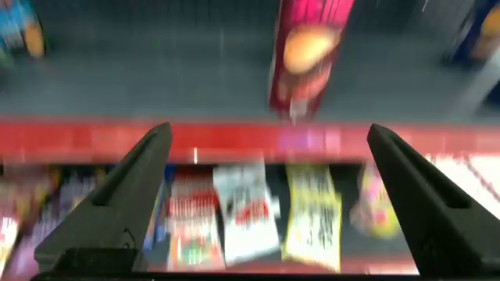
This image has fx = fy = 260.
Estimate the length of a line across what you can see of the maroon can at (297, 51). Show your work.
Physical span ~ 6.1 cm
Endpoints: (275, 45), (334, 63)
Span in the image = sqrt((334 - 275)**2 + (63 - 45)**2) = 62 px
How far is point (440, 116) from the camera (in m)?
0.319
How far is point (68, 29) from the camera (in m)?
0.461
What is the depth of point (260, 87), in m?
0.346
